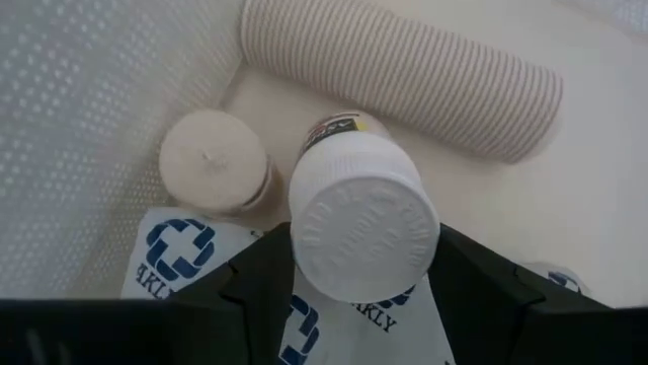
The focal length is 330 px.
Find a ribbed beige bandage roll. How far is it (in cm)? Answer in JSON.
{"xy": [406, 70], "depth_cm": 15.2}
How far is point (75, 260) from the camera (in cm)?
13.0
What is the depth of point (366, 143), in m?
0.101
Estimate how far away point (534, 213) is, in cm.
18.3
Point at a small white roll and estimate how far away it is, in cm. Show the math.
Location: (212, 161)
Endpoints: (159, 161), (268, 161)
Span in pixels = 268 - 159 = 109 px
Real span ≈ 4.7 cm
Distance = focal length · real span / span in pixels = 330 · 4.7 / 109 = 14.2 cm
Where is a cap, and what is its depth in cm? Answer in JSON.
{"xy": [334, 289], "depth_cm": 9.6}
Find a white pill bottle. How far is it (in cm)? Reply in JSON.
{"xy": [366, 228], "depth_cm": 9.0}
